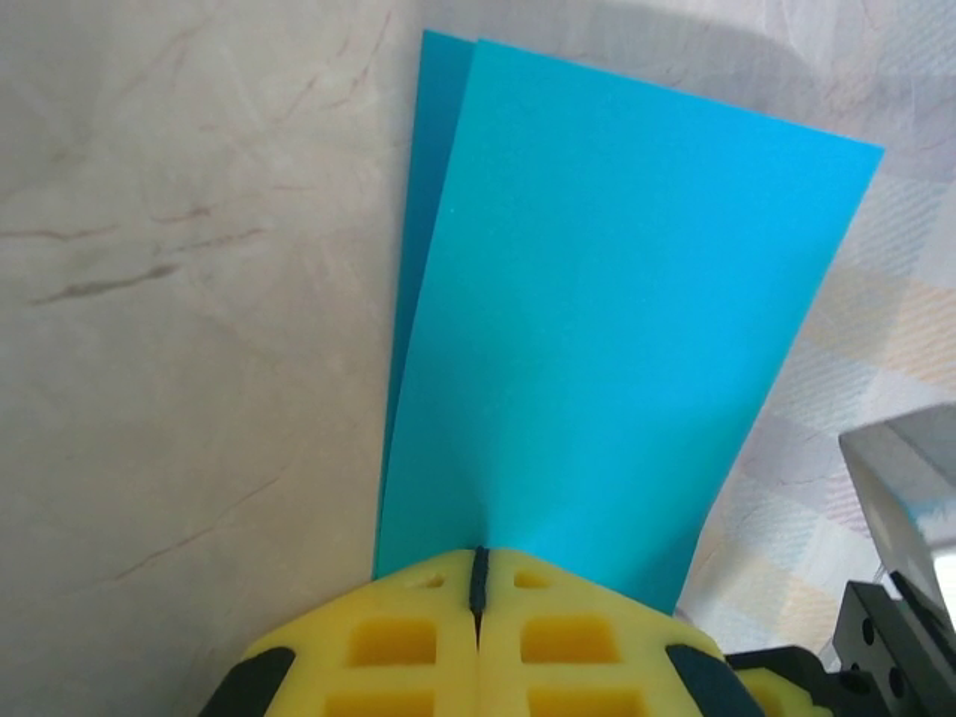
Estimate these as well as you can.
Prompt: How far apart are the fingertips and the teal paper near (x=635, y=238)?
A. 0.041 m
B. 0.058 m
Response: B. 0.058 m

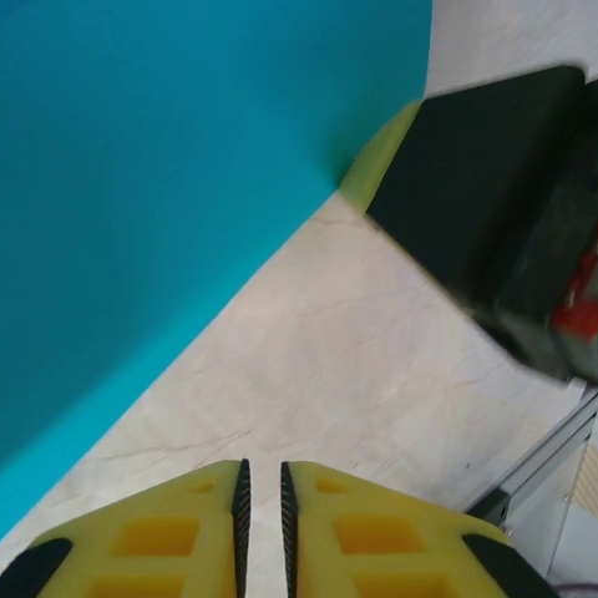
Prompt: How far apart are the fingertips and the teal paper near (x=91, y=167)?
A. 0.160 m
B. 0.307 m
C. 0.083 m
Response: C. 0.083 m

